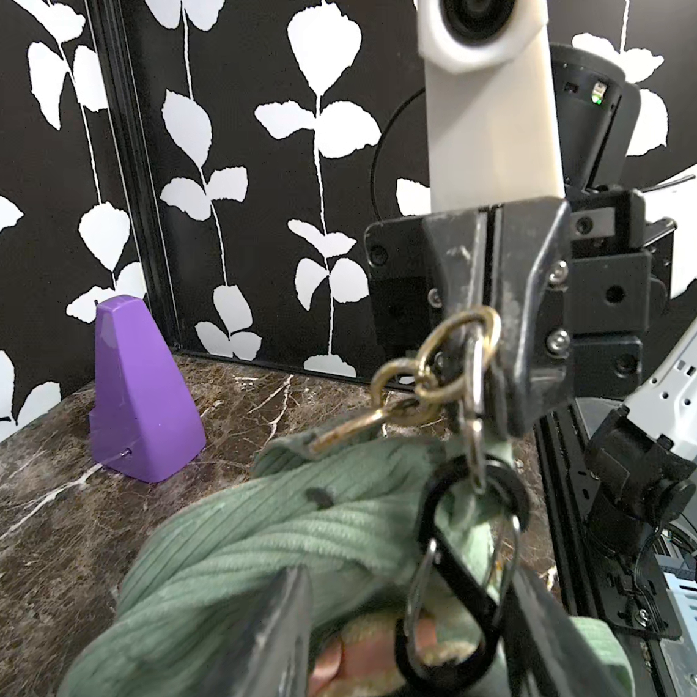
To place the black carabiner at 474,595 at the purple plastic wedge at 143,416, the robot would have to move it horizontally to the left in the image.
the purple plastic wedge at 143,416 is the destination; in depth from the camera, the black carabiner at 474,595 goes farther
